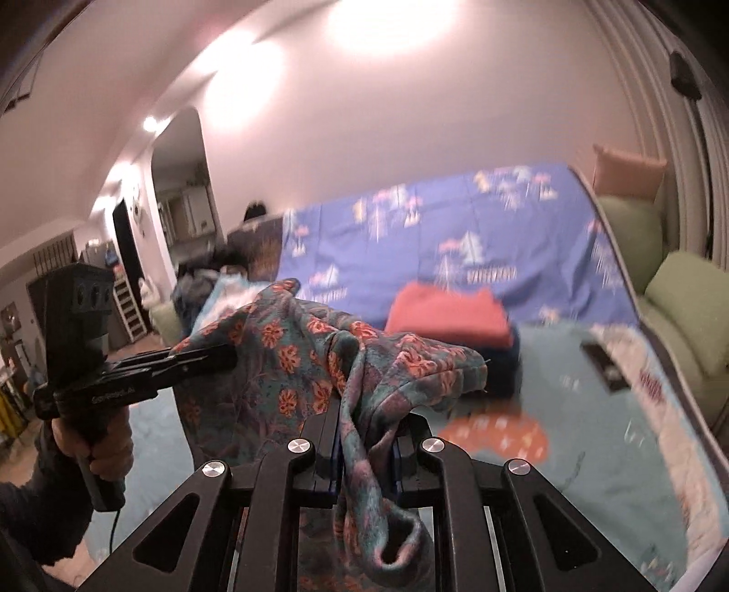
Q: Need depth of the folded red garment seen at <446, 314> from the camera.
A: roughly 0.405 metres
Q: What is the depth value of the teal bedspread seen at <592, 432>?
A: roughly 0.282 metres
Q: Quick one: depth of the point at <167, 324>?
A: roughly 1.178 metres
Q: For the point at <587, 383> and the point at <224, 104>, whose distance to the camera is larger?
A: the point at <224, 104>
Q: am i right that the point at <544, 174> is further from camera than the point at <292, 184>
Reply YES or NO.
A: NO
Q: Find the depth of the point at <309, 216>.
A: roughly 1.376 metres
